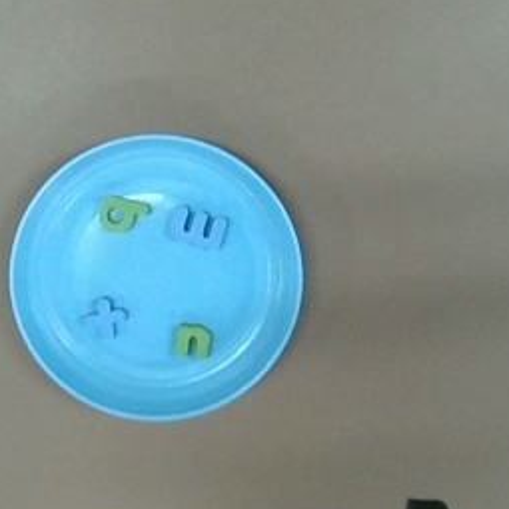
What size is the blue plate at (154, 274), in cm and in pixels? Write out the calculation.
Actual size ≈ 19.9 cm
Opposite edges: (8, 278), (302, 278)
Apparent size = 302 - 8 = 294 px
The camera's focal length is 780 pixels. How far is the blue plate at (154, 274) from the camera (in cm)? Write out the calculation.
Distance = focal length · actual size / apparent size = 780 · 19.9 / 294 = 52.8 cm
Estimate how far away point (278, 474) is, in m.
0.584
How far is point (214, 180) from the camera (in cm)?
53.6
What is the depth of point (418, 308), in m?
0.568
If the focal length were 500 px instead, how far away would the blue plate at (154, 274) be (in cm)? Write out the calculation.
Distance = focal length · actual size / apparent size = 500 · 19.9 / 294 = 33.8 cm
